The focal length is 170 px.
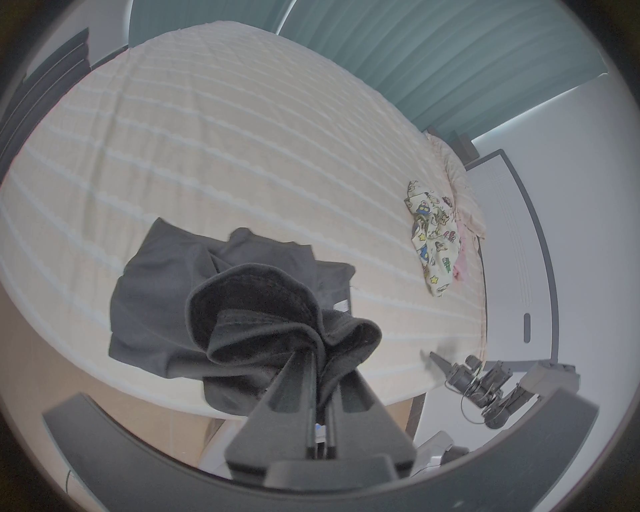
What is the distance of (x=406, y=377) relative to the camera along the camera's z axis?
34.5 cm

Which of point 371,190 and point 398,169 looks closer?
point 371,190

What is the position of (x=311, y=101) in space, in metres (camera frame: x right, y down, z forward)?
(-0.026, -0.466, 0.414)

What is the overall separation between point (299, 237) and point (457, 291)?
2.230 ft

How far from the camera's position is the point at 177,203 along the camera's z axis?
0.661 feet

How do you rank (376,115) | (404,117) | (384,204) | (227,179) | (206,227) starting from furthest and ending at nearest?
(404,117) → (376,115) → (384,204) → (227,179) → (206,227)

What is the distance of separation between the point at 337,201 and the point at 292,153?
5.49 inches

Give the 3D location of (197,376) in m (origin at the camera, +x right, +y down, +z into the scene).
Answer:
(-0.153, 0.150, 0.160)

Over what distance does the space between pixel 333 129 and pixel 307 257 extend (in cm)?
39.5

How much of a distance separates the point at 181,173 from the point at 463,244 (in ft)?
3.102

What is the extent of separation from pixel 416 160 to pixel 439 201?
32.0 cm

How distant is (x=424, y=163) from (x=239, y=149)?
2.780 ft

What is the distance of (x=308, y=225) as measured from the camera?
30.5cm

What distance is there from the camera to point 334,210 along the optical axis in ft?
1.134

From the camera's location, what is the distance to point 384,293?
1.190ft

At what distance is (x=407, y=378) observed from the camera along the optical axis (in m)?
0.346

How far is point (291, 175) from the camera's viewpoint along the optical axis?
1.028 ft

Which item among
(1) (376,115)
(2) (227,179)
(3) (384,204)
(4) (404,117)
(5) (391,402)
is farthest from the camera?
(4) (404,117)

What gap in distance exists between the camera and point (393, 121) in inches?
27.84

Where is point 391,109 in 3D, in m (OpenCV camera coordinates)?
(0.413, -0.850, 0.768)

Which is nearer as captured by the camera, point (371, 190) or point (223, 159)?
point (223, 159)

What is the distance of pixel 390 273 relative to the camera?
0.388 metres
